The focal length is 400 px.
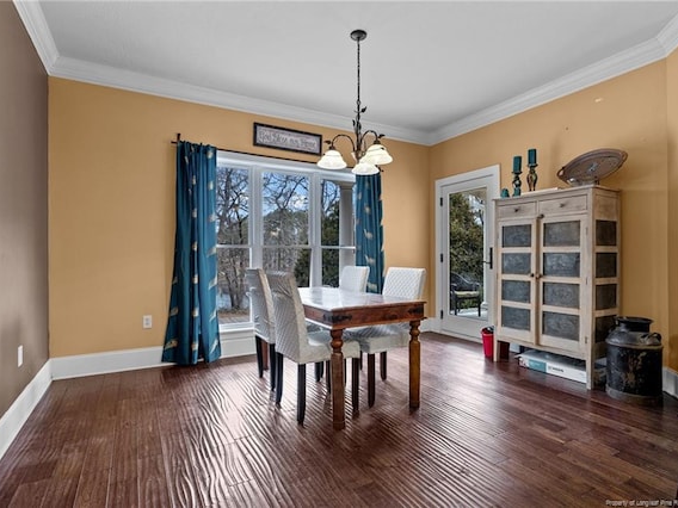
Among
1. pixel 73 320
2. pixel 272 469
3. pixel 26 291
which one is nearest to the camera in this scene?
pixel 272 469

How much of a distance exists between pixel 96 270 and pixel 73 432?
165 centimetres

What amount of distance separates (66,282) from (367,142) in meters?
3.69

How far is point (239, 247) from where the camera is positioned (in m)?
4.49

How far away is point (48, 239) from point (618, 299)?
16.5 feet

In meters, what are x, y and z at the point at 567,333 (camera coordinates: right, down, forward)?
(1.99, 0.69, 3.39)

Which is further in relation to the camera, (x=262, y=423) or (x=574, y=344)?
(x=574, y=344)

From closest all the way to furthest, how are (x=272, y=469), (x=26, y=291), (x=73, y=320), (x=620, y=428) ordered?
1. (x=272, y=469)
2. (x=620, y=428)
3. (x=26, y=291)
4. (x=73, y=320)

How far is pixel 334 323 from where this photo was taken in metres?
2.54

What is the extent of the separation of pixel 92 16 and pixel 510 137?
13.3ft

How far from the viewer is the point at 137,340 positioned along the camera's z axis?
3.94 meters

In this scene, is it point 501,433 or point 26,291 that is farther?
point 26,291

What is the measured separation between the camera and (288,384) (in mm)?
3421

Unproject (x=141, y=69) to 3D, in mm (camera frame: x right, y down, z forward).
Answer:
(-1843, -1724, 3786)

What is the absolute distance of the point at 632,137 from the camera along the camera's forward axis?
3336 mm

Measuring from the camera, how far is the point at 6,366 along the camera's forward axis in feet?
8.04

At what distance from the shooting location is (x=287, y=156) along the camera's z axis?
467cm

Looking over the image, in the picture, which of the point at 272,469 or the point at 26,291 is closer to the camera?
the point at 272,469

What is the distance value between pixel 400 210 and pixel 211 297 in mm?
2766

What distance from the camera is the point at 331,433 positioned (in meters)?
2.49

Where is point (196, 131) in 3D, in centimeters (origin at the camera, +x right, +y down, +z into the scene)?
(-148, -128, 421)

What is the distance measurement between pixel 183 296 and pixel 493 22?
360 centimetres

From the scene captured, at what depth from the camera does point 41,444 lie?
94.5 inches
